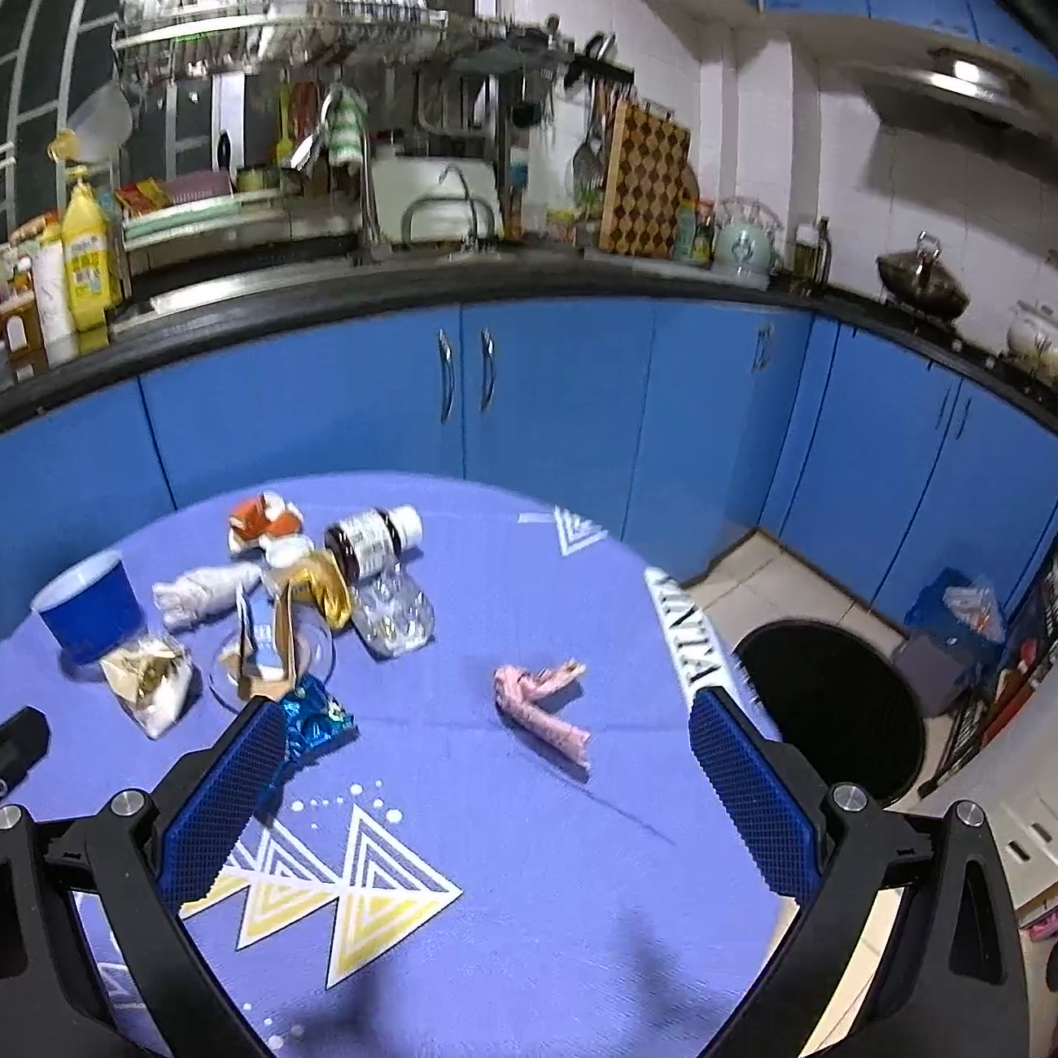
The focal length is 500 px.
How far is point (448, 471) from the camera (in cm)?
66.5
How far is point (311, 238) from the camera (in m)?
0.828
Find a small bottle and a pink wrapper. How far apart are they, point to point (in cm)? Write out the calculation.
Small bottle: pixel (367, 541), depth ≈ 34.6 cm
Pink wrapper: pixel (517, 688), depth ≈ 26.4 cm
Gap across the image ≈ 13.0 cm
Depth gap = 34.6 - 26.4 = 8.2 cm
Distance = sqrt(gap across the image^2 + depth gap^2) = sqrt(13.0^2 + 8.2^2) = 15.4 cm
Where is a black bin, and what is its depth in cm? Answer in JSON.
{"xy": [824, 684], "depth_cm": 43.6}
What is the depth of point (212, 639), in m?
0.312
